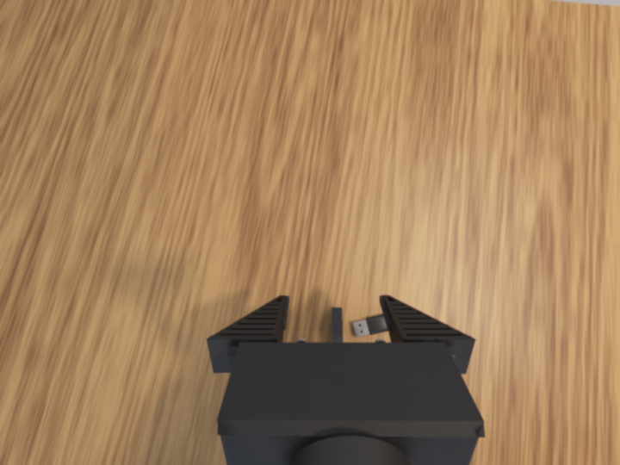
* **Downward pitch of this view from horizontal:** 78°
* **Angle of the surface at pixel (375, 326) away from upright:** 88°
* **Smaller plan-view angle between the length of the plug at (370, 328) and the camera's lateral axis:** 13°
